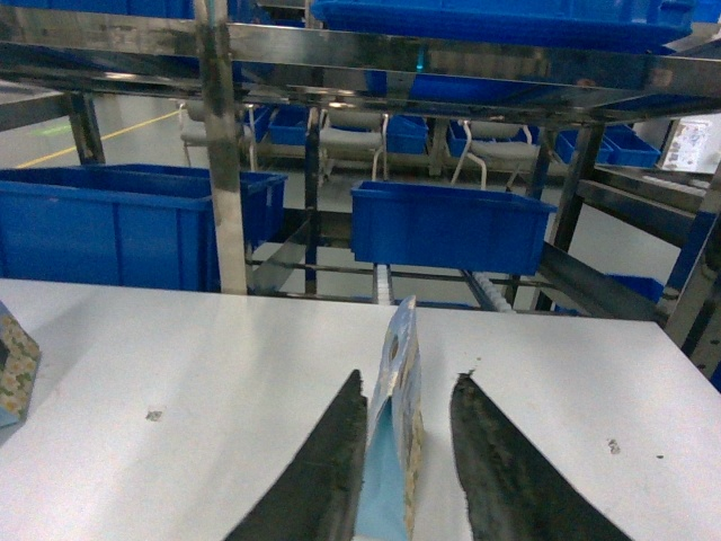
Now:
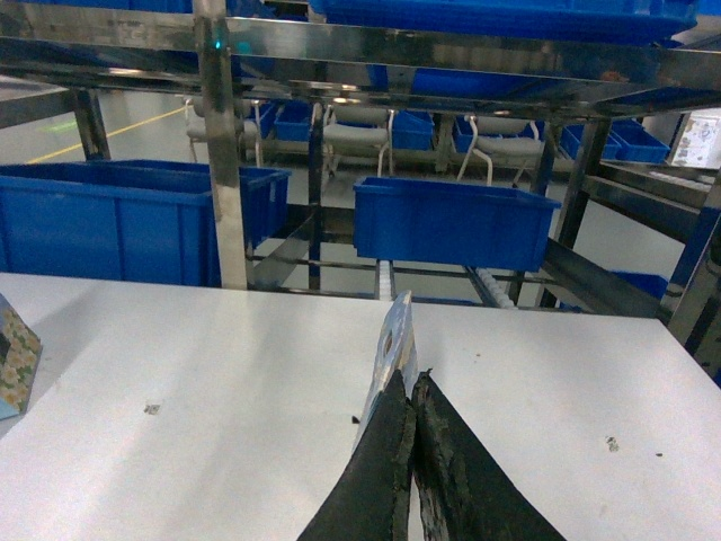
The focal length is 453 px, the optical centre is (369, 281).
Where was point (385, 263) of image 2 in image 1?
[383, 267]
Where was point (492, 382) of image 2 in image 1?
[494, 386]
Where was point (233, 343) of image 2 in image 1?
[234, 348]
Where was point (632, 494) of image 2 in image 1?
[635, 496]
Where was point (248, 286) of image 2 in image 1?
[248, 291]
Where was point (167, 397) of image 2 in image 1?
[168, 403]
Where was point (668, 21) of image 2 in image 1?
[664, 29]
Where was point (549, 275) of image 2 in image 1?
[545, 278]
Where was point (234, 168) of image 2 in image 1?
[235, 173]
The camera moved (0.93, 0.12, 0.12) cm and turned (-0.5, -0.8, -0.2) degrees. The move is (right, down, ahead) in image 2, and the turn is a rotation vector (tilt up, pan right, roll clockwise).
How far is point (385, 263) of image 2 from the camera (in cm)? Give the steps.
Same point in image 1: (383, 267)
Lens distortion: small
Without the rotation = (383, 267) rotated by (0.5, 0.8, 0.2) degrees = (389, 263)
Disparity in x = 389 - 385 = 4 px, too small to triangulate
Depth by eye ≈ 105.8 cm
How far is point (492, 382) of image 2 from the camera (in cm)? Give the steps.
Same point in image 1: (494, 386)
Lens distortion: small
Without the rotation = (494, 386) rotated by (0.5, 0.8, 0.2) degrees = (500, 383)
Disparity in x = 500 - 492 = 8 px, too small to triangulate
Depth by eye ≈ 52.1 cm
